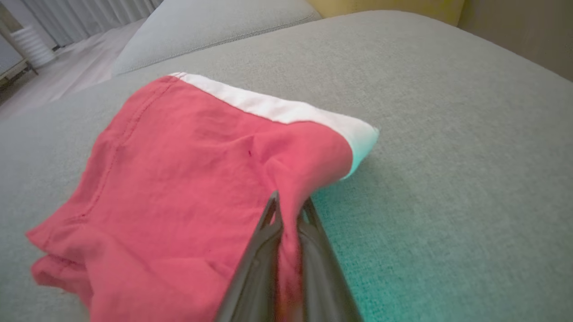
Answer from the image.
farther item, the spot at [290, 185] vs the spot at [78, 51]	the spot at [78, 51]
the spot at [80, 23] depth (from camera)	268.2 cm
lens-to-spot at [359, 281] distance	10.8 cm
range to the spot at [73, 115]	25.3 cm
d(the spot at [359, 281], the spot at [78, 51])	356.8 cm
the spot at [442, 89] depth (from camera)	18.4 cm
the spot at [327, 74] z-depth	21.9 cm
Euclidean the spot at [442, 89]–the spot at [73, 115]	39.3 cm
